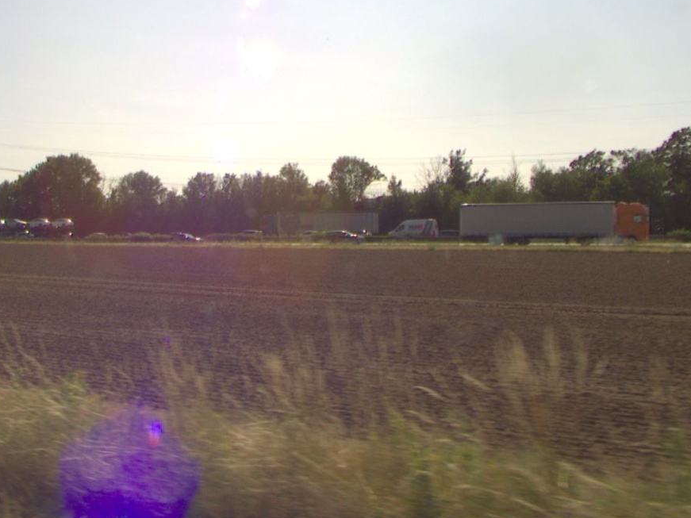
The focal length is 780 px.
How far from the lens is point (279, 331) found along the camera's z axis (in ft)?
56.4

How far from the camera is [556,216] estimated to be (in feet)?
263

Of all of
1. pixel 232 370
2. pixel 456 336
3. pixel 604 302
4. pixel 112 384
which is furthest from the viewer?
pixel 604 302

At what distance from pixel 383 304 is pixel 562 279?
1748 centimetres

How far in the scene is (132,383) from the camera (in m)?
10.8

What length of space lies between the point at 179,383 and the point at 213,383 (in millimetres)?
493

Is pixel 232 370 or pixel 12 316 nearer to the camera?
pixel 232 370

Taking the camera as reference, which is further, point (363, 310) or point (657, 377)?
point (363, 310)

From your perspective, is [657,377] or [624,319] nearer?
[657,377]

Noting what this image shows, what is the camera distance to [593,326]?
20.7 metres

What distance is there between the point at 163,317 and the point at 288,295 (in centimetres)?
820

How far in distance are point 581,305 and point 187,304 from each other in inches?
483

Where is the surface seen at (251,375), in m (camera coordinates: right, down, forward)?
(-1.48, 1.74, 12.12)

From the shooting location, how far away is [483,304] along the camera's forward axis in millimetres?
25002

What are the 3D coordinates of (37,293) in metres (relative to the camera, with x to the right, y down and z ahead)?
(-10.08, 1.12, 24.29)

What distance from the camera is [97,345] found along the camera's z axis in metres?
14.0

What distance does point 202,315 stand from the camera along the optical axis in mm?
19772

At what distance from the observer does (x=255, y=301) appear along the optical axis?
2440 cm

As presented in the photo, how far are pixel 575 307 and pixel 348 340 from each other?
10.7 metres

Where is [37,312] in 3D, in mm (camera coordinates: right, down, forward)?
(-7889, 1341, 19036)

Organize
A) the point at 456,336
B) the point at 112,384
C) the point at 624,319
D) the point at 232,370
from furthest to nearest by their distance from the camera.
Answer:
the point at 624,319
the point at 456,336
the point at 232,370
the point at 112,384

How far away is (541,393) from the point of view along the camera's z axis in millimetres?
11629

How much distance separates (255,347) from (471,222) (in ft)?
228
